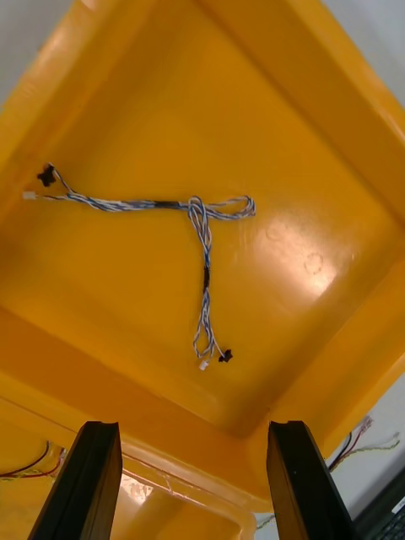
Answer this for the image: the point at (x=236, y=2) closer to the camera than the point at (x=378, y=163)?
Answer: Yes.
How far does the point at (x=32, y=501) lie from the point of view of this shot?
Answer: 0.313 m.
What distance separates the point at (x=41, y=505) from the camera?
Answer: 0.317 m.
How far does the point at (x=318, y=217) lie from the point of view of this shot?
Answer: 0.296 m.
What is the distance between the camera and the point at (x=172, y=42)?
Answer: 0.234 m.
